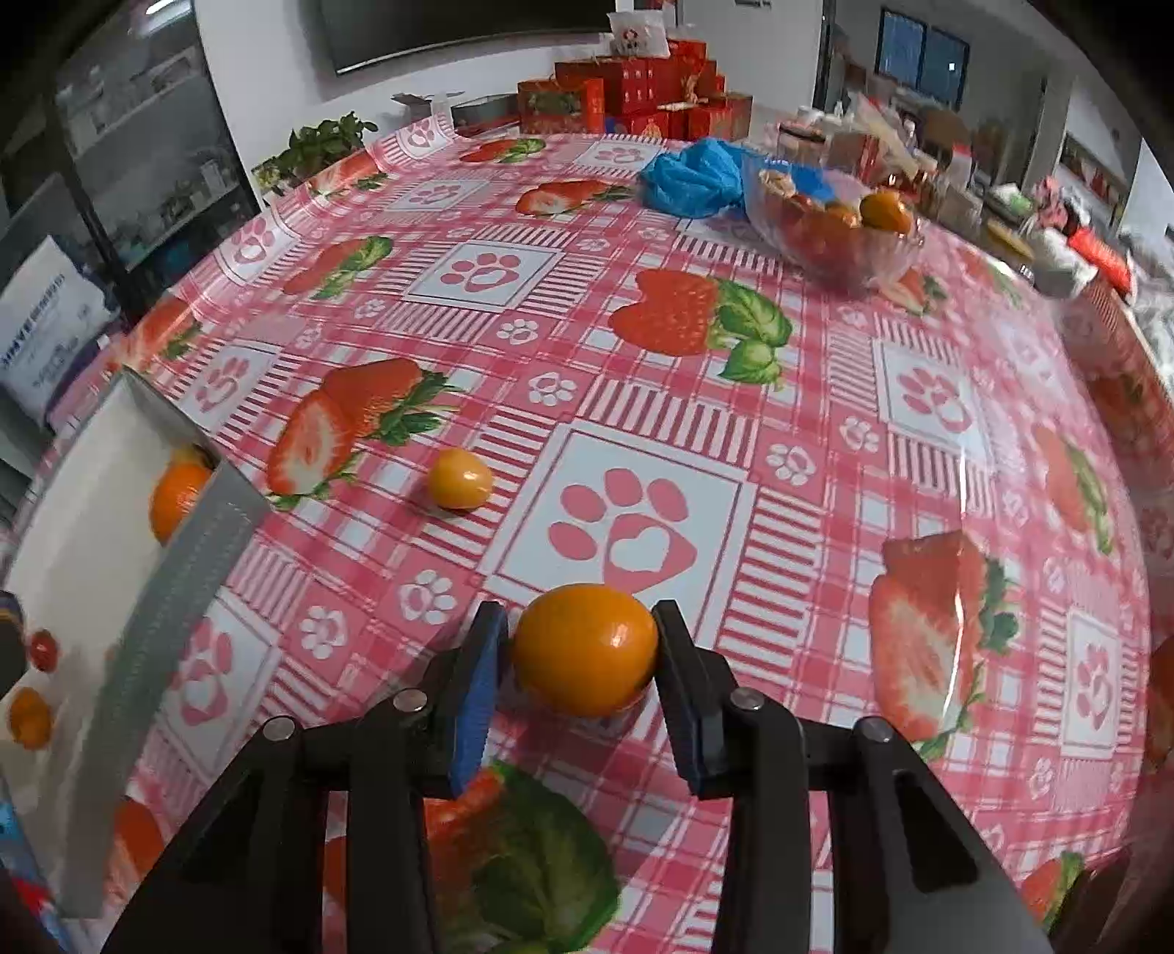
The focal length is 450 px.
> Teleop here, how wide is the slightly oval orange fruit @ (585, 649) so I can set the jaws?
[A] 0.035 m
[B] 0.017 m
[A] 0.035 m
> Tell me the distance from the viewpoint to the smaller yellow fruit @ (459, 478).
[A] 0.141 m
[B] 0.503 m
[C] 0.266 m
[A] 0.141 m
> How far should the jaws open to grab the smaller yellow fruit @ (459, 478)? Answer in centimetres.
2.3 cm
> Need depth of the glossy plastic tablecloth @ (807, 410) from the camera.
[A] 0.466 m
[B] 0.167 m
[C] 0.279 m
[B] 0.167 m
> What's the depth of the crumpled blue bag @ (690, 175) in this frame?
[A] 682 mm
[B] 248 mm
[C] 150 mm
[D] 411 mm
[B] 248 mm
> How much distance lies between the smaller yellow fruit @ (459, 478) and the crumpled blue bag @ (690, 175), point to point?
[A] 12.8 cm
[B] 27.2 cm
[B] 27.2 cm
